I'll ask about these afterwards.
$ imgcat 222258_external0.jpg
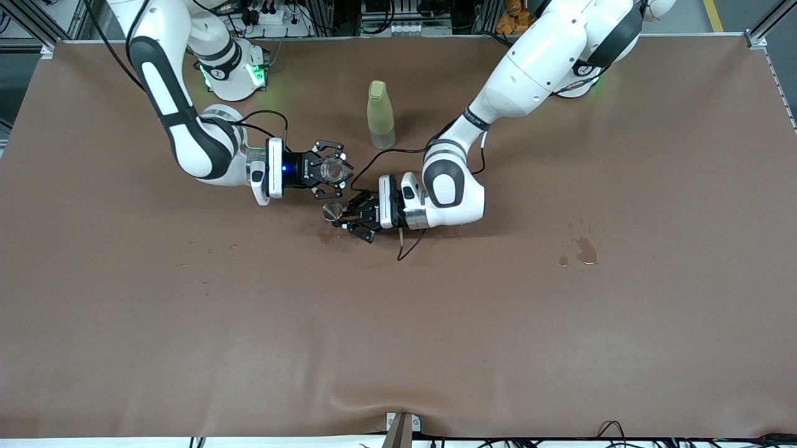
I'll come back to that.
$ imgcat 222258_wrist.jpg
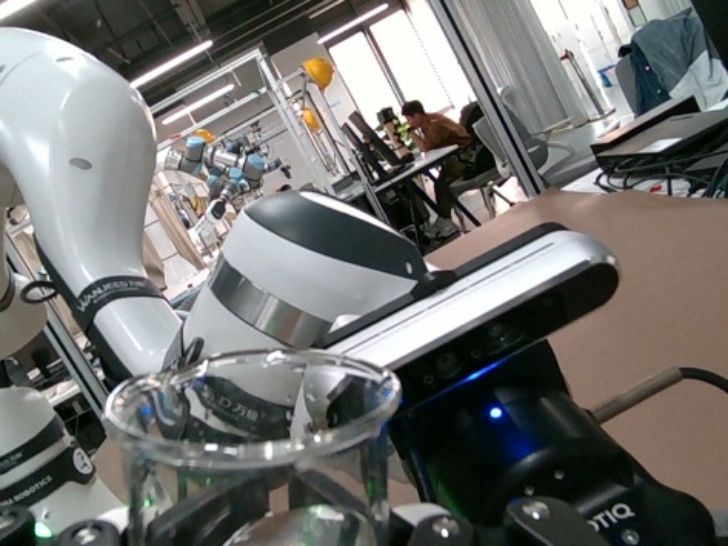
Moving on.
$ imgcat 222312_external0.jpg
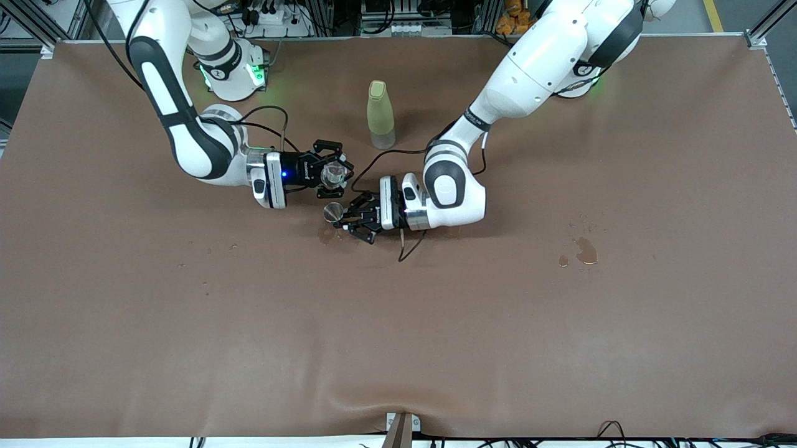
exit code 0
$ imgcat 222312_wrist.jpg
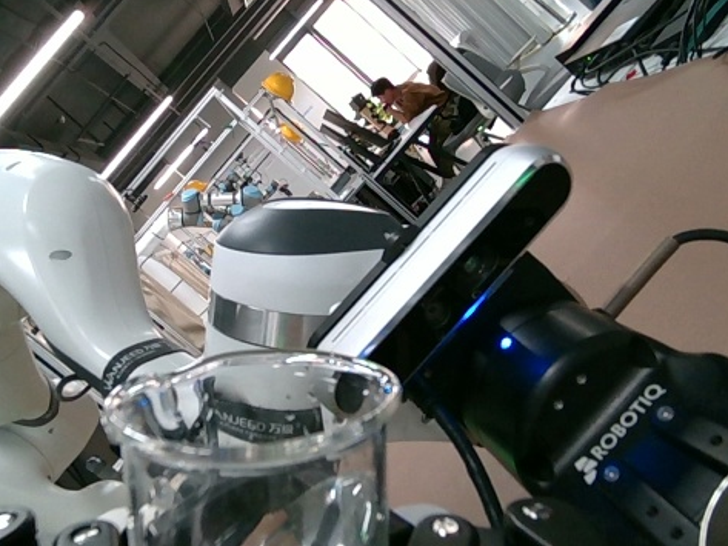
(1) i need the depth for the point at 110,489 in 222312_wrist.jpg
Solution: 0.739 m
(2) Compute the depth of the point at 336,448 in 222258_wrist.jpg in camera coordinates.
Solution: 0.098 m
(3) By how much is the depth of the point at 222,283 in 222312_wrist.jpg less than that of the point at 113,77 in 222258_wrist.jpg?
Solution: 0.123 m
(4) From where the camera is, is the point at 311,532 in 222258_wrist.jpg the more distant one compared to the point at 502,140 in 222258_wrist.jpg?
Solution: No
